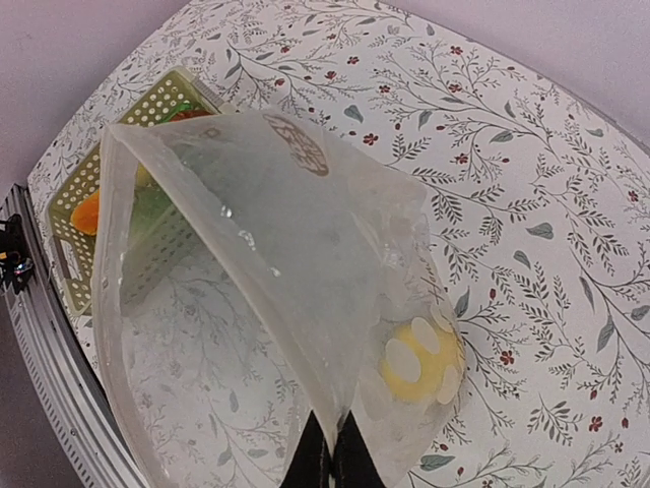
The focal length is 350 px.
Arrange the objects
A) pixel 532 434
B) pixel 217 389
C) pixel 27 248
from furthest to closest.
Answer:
pixel 27 248
pixel 217 389
pixel 532 434

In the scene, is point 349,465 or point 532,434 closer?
point 349,465

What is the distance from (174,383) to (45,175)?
560 millimetres

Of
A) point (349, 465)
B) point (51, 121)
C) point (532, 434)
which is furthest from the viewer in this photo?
point (51, 121)

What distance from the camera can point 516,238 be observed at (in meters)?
0.32

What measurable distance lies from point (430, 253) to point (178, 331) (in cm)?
29.3

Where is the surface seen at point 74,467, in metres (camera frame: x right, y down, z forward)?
(-0.373, 0.333, 0.343)

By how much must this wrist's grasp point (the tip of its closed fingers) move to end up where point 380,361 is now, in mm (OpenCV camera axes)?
(29, 14, 91)

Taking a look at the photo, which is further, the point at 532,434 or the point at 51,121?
the point at 51,121

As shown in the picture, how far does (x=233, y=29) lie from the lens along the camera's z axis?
53.3 cm

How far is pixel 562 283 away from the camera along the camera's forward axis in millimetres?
289

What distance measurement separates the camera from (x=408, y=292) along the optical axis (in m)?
0.20

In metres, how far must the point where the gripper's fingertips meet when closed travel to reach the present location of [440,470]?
0.26

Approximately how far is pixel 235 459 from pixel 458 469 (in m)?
0.23

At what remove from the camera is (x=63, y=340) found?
412mm

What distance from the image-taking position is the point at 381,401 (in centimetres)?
18.3

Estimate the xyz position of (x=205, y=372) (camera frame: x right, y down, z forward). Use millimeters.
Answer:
(-133, 143, 347)

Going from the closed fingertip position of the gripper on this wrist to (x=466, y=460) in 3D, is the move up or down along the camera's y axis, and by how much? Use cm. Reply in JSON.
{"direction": "down", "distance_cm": 15.1}

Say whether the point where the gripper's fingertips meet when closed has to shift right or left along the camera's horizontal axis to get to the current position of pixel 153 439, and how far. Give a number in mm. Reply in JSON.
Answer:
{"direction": "left", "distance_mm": 209}

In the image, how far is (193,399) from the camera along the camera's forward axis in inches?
13.42

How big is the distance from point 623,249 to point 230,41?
654mm

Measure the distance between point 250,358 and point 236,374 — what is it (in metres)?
0.03

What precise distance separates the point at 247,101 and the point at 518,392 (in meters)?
0.49

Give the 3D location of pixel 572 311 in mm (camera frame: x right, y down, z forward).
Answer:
(243, 68, 278)

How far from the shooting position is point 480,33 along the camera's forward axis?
401 mm

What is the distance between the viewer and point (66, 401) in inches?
14.87

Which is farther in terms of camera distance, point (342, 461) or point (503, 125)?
point (503, 125)
